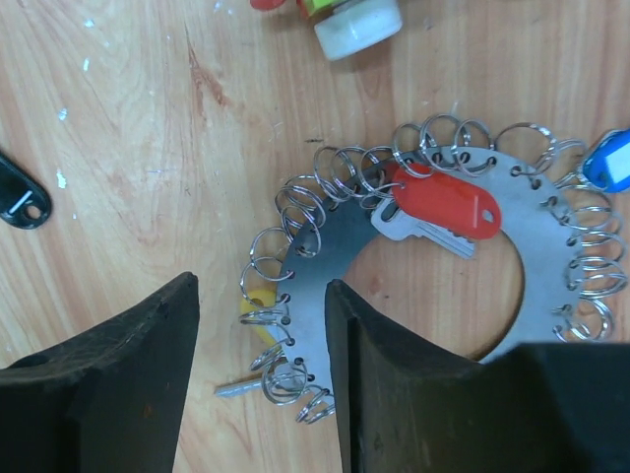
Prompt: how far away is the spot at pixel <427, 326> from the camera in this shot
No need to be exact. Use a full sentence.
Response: The spot at pixel <427, 326> lies at roughly 21 centimeters from the camera.

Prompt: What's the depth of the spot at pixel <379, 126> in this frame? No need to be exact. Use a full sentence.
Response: The camera sees the spot at pixel <379, 126> at a depth of 17 centimeters.

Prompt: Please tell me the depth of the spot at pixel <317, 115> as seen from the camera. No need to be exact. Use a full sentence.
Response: Looking through the camera, the spot at pixel <317, 115> is about 16 centimeters away.

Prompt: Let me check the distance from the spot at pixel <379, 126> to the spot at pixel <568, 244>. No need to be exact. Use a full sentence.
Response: The estimated distance from the spot at pixel <568, 244> to the spot at pixel <379, 126> is 10 centimeters.

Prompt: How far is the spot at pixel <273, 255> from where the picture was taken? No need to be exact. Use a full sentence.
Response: Along the camera's viewing axis, the spot at pixel <273, 255> is 18 centimeters out.

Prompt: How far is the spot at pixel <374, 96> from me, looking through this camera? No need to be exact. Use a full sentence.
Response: The spot at pixel <374, 96> has a depth from the camera of 16 centimeters.

